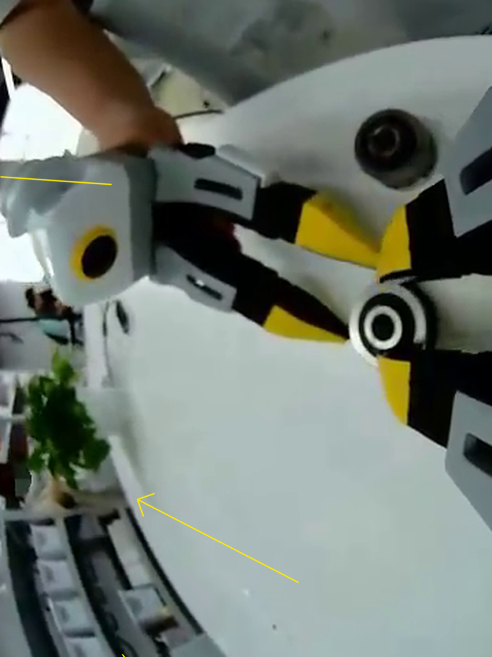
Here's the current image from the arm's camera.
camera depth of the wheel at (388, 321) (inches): 5
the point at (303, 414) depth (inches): 8
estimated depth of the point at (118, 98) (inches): 6
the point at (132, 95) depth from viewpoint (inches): 6
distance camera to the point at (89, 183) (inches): 4
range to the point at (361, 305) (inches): 5
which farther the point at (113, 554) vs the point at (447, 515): point at (113, 554)
